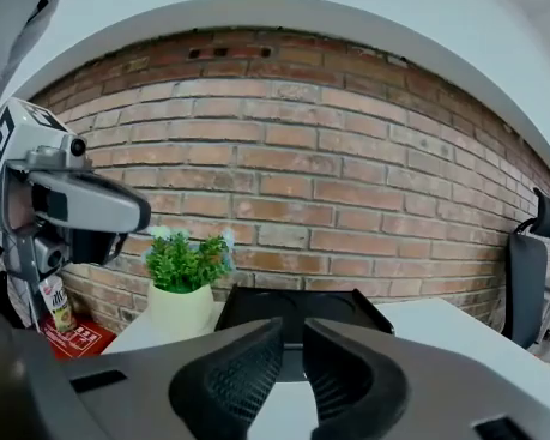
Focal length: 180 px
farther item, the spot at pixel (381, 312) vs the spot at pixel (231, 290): spot at pixel (381, 312)
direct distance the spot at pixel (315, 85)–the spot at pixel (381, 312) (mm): 603
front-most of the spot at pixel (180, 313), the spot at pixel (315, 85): spot at pixel (180, 313)
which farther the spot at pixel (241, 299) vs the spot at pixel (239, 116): spot at pixel (239, 116)
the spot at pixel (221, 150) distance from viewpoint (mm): 410
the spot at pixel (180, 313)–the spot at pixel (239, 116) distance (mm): 433
